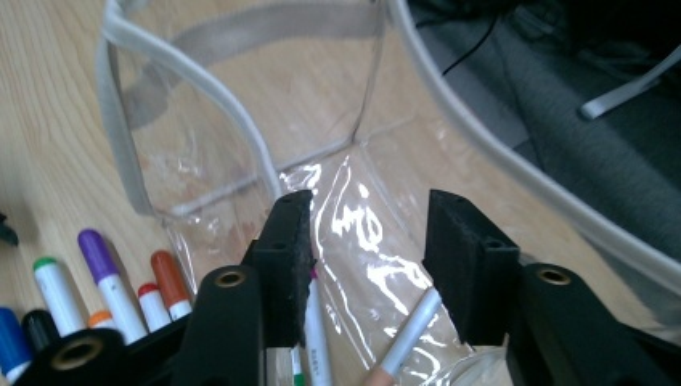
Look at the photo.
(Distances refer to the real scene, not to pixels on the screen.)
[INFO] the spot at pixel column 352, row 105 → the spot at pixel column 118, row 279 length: 28 cm
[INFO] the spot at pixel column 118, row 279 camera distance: 26 cm
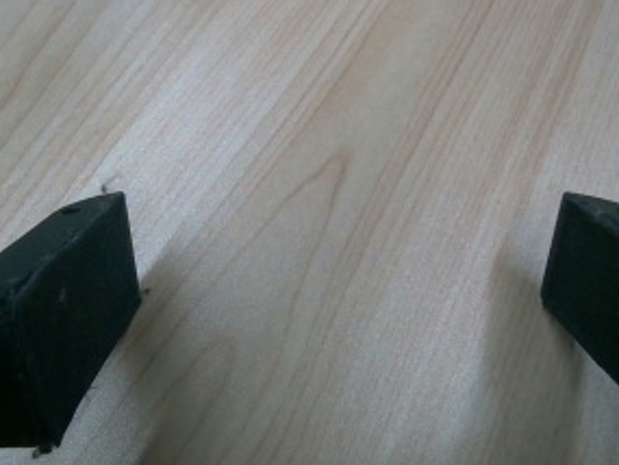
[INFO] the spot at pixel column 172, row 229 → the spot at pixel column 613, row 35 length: 13 cm
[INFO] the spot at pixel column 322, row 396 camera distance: 9 cm
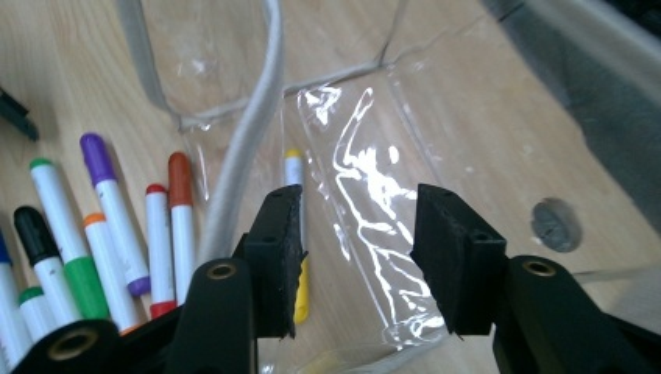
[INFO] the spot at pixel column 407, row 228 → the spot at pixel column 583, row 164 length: 20 cm
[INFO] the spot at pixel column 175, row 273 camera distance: 24 cm
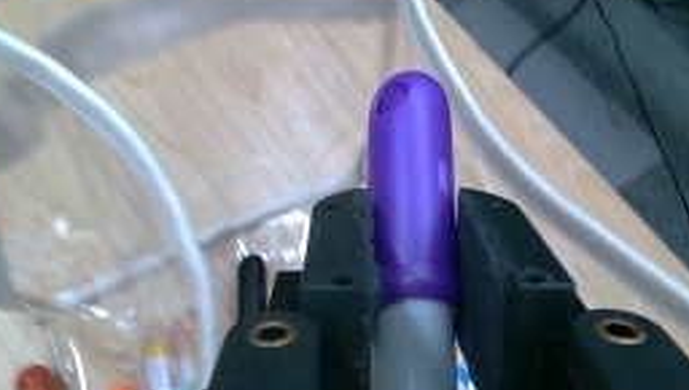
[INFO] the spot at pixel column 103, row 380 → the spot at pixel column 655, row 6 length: 179 cm
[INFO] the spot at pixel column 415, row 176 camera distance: 10 cm
